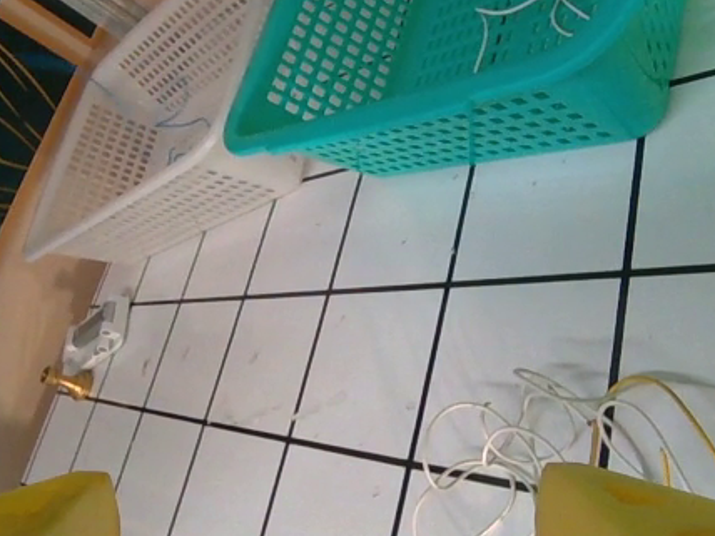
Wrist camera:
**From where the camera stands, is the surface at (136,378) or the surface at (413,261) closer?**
the surface at (413,261)

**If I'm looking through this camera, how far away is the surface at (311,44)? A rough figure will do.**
443 mm

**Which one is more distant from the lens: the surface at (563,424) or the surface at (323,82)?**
the surface at (323,82)

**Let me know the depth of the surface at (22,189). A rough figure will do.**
761 mm

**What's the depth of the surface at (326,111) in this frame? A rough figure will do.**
446 mm

